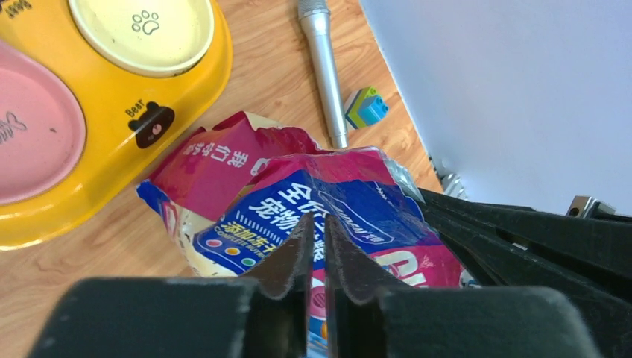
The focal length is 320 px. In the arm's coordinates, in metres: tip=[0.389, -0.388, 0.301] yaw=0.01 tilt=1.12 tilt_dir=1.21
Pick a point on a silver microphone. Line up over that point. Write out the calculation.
Silver microphone: pixel (326, 68)
Spot straight below the gripper: (240, 218)
Offset right in the image ≈ 0.194 m
Offset up in the image ≈ 0.224 m
Image right, in the arm's axes = (cos(yaw), sin(yaw)) = (cos(0.01), sin(0.01)) = (1.000, 0.010)
Image up, in the arm's axes = (-sin(yaw), cos(yaw)) = (-0.010, 1.000)
Move = offset right · image right + offset up · image up = 0.194 · (1.000, 0.010) + 0.224 · (-0.010, 1.000) = (0.192, 0.226) m
New position = tip + move = (0.389, -0.388) + (0.192, 0.226) = (0.581, -0.162) m
Distance to move = √(0.192² + 0.226²) = 0.297 m
Already lined up (within 0.02 m)? 0.297 ≥ 0.02, so no
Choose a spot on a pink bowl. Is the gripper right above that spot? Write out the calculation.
Pink bowl: pixel (42, 122)
Spot straight below the gripper: (240, 218)
Offset right in the image ≈ -0.122 m
Offset up in the image ≈ 0.083 m
Image right, in the arm's axes = (cos(yaw), sin(yaw)) = (cos(0.01), sin(0.01)) = (1.000, 0.010)
Image up, in the arm's axes = (-sin(yaw), cos(yaw)) = (-0.010, 1.000)
Move = offset right · image right + offset up · image up = -0.122 · (1.000, 0.010) + 0.083 · (-0.010, 1.000) = (-0.123, 0.082) m
New position = tip + move = (0.389, -0.388) + (-0.123, 0.082) = (0.266, -0.306) m
Distance to move = √((-0.123)² + 0.082²) = 0.148 m
Lined up (within 0.02 m)? 0.148 ≥ 0.02, so no
